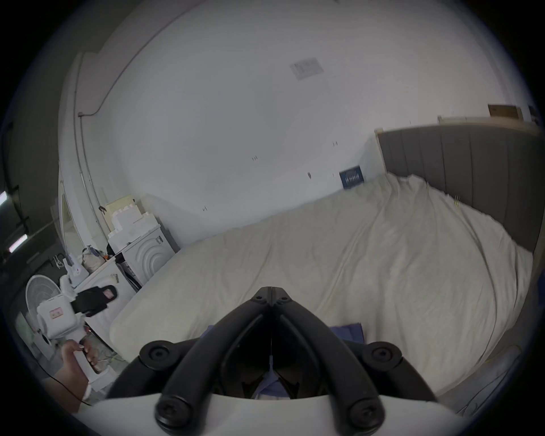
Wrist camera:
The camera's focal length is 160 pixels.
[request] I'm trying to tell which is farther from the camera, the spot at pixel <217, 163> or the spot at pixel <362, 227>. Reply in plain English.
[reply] The spot at pixel <217, 163> is farther.
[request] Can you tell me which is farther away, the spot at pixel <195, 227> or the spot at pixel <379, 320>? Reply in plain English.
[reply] The spot at pixel <195, 227> sits farther back.
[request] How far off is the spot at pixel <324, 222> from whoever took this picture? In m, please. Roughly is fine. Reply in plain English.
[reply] 0.77 m or so.
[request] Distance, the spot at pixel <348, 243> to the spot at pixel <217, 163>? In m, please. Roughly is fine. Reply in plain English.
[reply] Just about 1.15 m.
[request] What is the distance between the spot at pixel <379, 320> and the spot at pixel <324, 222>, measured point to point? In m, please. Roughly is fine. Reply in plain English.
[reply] It comes to 0.56 m.
